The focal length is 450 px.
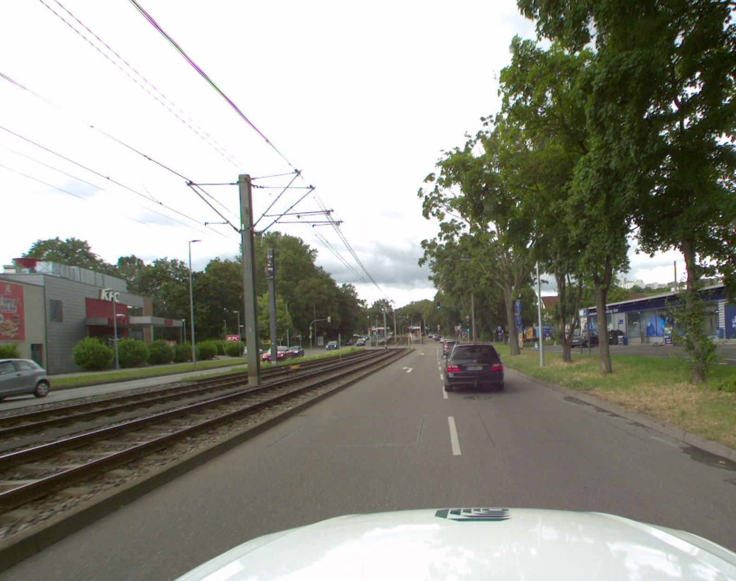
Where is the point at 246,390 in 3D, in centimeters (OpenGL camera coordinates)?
(-372, -324, -1549)

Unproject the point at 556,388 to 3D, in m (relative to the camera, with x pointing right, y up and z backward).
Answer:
(5.59, -2.83, -12.36)

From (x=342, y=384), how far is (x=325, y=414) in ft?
16.9

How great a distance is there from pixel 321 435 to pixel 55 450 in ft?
11.9

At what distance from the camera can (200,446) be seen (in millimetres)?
6634

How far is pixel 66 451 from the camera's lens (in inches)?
290

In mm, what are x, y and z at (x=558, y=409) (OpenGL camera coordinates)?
(4021, -2468, -8744)

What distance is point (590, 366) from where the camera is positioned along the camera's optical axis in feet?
46.1

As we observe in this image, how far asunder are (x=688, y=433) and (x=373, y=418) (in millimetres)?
5608

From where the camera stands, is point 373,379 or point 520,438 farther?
point 373,379

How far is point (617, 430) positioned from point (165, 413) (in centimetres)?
948

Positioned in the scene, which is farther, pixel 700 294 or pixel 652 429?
pixel 700 294

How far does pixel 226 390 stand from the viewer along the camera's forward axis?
16863mm

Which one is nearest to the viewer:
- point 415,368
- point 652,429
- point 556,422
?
point 652,429

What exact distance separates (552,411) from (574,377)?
4977mm

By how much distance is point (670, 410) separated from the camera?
6.67 metres

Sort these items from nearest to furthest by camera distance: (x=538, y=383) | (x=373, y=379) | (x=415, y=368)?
1. (x=538, y=383)
2. (x=373, y=379)
3. (x=415, y=368)

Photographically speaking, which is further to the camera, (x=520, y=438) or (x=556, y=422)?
(x=556, y=422)

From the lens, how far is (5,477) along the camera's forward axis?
6.27m

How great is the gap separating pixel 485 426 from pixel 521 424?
25.3 inches

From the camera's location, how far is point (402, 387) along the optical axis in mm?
14905

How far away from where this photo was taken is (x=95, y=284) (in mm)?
52799

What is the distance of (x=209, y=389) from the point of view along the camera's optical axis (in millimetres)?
16250
